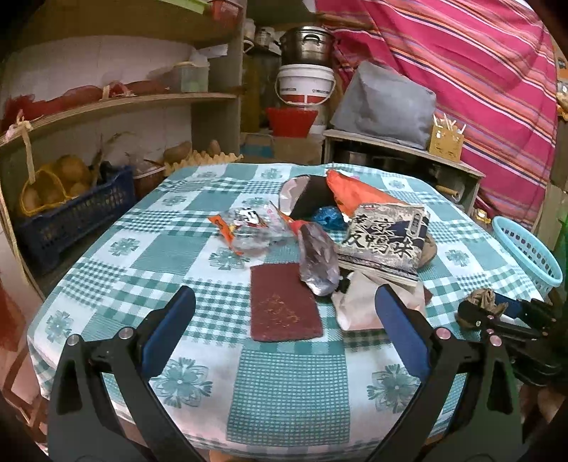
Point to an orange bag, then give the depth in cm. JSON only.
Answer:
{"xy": [355, 194], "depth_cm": 28.0}

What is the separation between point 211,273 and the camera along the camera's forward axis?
0.725ft

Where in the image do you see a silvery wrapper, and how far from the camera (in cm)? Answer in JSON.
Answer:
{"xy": [320, 263], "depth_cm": 18.3}

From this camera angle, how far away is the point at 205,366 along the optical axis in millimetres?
130

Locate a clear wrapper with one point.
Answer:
[249,227]

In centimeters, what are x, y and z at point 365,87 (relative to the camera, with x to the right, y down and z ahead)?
(36.6, -62.2, 79.4)

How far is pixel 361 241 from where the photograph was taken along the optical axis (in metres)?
0.21

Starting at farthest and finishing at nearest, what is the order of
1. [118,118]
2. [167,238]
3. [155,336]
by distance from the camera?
1. [118,118]
2. [167,238]
3. [155,336]

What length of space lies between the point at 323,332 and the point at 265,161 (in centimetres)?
80.5

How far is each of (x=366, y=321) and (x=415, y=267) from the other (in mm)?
88

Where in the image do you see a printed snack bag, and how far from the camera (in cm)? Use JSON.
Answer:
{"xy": [385, 238], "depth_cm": 20.4}

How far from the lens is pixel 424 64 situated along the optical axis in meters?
0.76

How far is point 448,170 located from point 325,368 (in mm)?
1088

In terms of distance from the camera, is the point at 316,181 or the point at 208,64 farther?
the point at 208,64

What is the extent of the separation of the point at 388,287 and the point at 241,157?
0.86 m

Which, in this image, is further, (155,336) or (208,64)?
(208,64)

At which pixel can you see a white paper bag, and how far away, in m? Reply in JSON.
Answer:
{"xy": [359, 306], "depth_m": 0.133}

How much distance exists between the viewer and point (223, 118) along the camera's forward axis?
2.712ft

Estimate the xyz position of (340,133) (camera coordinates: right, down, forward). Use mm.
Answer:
(251, -415, 898)

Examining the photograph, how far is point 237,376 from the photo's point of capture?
4.99 inches

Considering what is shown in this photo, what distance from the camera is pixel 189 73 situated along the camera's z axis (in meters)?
0.55

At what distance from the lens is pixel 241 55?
67.7 centimetres
